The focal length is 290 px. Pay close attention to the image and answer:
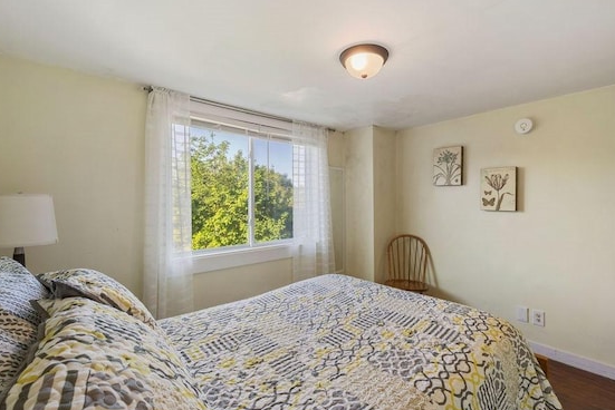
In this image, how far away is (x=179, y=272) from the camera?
2.46 m

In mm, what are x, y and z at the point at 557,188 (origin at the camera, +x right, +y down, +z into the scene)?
(2175, -143, 2401)

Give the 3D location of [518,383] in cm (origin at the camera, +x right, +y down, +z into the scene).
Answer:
(100, 85, 134)

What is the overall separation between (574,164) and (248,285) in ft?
10.3

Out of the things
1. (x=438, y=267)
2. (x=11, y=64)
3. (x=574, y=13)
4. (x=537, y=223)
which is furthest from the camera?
(x=438, y=267)

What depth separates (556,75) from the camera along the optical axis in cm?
195

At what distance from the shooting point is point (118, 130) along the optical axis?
2.29m

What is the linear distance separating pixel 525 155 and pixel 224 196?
2874 millimetres

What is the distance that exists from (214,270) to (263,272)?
0.54m

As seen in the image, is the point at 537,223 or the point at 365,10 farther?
the point at 537,223

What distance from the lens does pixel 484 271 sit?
9.47 feet

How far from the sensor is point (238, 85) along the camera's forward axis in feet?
7.51

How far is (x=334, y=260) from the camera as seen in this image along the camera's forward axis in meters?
3.58

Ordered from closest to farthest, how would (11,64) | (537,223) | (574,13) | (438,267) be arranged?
(574,13)
(11,64)
(537,223)
(438,267)

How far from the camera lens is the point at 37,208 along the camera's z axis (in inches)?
65.7

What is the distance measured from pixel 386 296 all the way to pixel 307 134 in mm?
2038

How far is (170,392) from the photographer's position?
0.71 m

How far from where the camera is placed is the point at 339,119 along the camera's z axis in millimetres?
3197

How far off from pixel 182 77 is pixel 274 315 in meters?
1.80

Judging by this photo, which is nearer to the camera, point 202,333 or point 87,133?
point 202,333

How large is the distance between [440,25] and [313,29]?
0.66 metres

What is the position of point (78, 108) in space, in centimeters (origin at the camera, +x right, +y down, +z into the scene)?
(-161, -69, 214)

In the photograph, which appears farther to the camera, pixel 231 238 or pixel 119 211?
pixel 231 238
